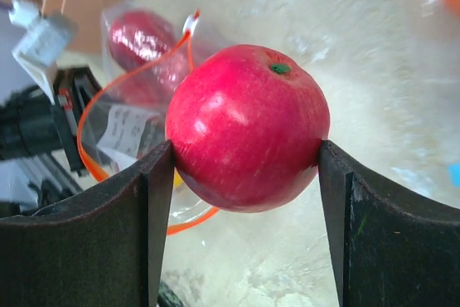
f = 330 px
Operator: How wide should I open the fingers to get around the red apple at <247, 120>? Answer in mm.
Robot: About 71 millimeters.
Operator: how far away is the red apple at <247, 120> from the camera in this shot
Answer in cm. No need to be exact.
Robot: Somewhere near 12 centimeters.
